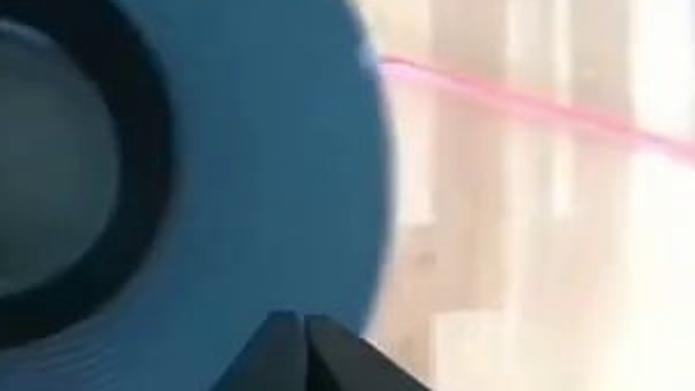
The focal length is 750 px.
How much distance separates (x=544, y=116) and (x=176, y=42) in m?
0.220

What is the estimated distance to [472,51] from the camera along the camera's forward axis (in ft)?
1.458

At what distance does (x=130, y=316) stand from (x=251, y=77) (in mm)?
135

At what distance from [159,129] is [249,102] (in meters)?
0.049

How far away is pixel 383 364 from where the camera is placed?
0.089 m

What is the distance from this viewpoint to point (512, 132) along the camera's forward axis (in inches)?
17.70

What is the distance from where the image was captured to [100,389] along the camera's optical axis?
0.328 metres

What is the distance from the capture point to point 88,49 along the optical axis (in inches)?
13.65

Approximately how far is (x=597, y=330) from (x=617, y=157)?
10.4 centimetres

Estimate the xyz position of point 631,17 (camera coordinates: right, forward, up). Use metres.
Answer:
(0.171, 0.498, 0.109)

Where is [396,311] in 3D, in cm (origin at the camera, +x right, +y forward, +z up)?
(2.5, 40.4, -6.2)

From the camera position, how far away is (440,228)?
1.383 feet

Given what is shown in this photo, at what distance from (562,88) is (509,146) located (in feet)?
0.174

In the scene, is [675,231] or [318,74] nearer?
[318,74]

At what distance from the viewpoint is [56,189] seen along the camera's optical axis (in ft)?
1.104

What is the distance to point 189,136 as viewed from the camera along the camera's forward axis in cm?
36.3

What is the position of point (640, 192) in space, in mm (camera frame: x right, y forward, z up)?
(174, 485, 1)

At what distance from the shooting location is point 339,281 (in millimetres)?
389

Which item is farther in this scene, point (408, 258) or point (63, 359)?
point (408, 258)

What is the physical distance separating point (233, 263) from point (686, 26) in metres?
0.338
